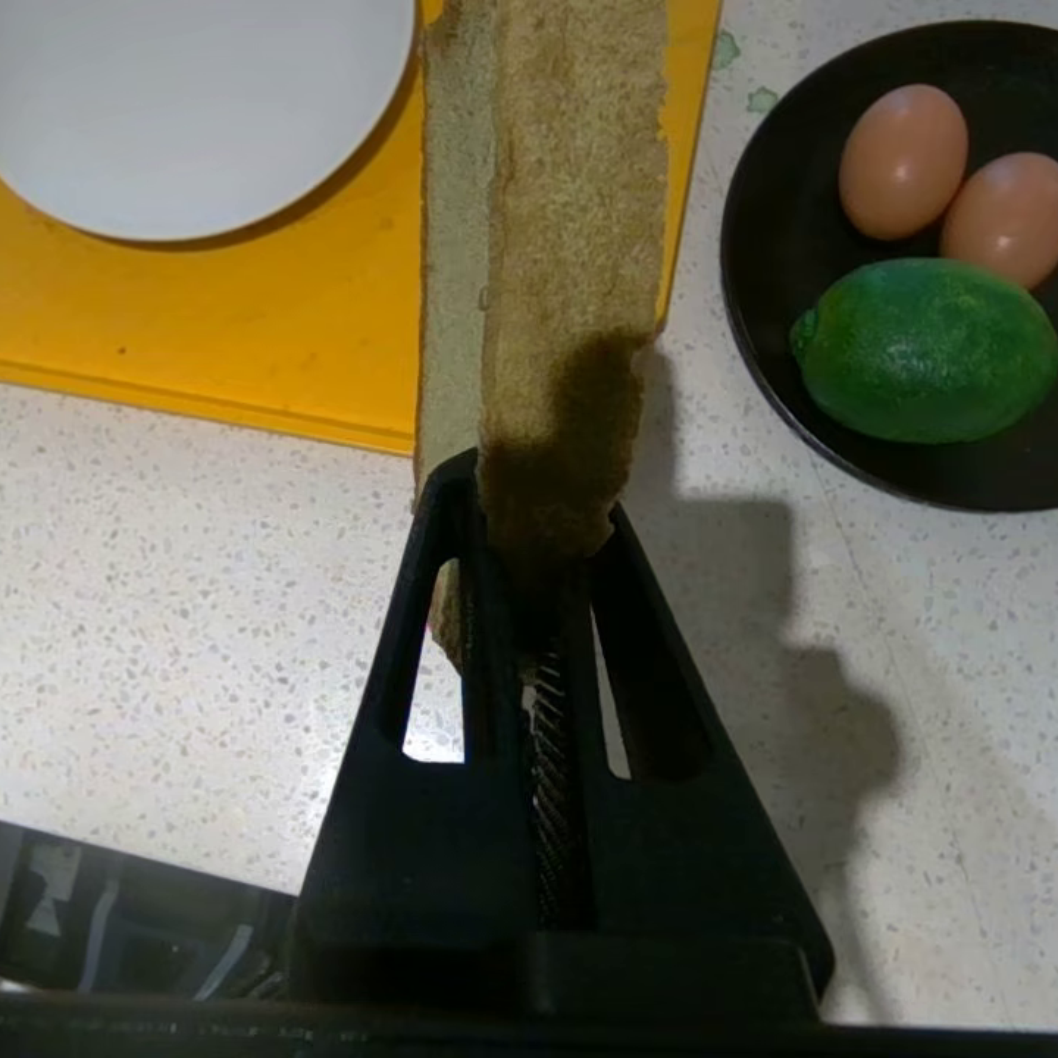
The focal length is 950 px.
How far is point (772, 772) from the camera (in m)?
0.354
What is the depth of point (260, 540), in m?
0.386
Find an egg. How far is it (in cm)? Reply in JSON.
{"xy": [905, 149], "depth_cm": 34.7}
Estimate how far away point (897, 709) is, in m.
0.353
